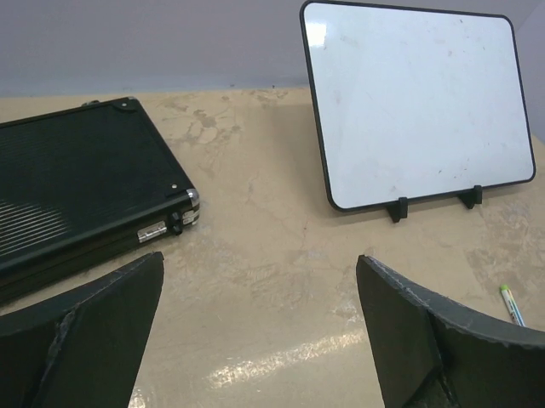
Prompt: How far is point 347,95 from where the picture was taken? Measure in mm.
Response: 464 millimeters

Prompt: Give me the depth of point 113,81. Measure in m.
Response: 0.556 meters

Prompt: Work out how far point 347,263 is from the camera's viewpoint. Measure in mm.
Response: 440 millimeters

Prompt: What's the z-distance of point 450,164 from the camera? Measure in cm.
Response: 52.0 centimeters

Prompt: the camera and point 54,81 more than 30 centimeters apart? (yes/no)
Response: yes

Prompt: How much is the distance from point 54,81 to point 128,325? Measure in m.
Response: 0.572 meters

